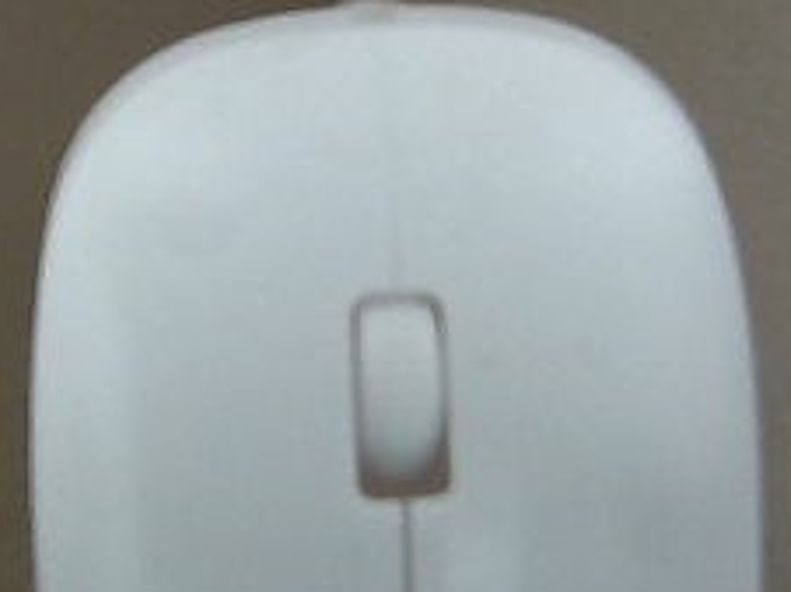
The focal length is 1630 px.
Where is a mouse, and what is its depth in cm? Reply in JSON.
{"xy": [393, 380], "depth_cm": 12.7}
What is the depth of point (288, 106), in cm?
12.7
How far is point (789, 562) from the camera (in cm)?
18.8
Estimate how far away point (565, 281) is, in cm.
12.8
